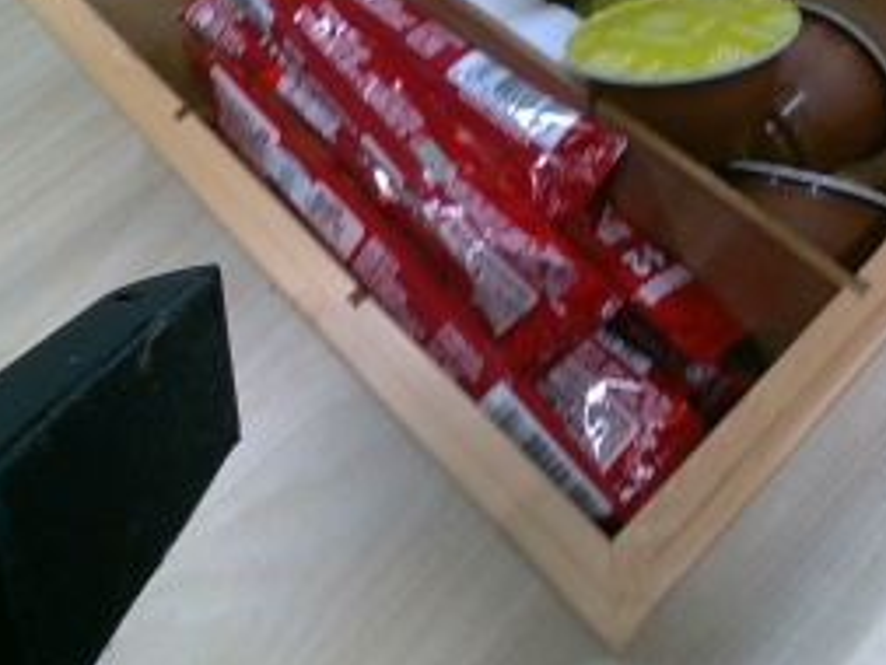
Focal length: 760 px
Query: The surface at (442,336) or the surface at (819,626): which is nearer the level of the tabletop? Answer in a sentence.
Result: The one that's lower is the surface at (819,626).
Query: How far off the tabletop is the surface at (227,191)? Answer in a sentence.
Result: Measured up from the tabletop, the surface at (227,191) is at 7.5cm.
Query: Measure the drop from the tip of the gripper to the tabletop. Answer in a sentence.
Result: The tool tip's height over the tabletop is 10.8cm.
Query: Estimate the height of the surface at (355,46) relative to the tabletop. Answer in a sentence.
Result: The surface at (355,46) is 8.0cm above the tabletop.
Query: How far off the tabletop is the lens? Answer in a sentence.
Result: The lens's height over the tabletop is 21.2cm.
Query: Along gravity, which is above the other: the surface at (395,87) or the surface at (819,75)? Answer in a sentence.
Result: The one that's higher is the surface at (395,87).
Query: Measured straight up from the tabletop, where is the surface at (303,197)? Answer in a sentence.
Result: Relative to the tabletop, the height of the surface at (303,197) is 7.2cm.
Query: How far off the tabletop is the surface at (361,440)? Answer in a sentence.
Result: Measured up from the tabletop, the surface at (361,440) is at 0.0cm.
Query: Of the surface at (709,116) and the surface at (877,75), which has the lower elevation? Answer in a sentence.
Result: Of the surface at (709,116) and the surface at (877,75), the surface at (877,75) is lower.
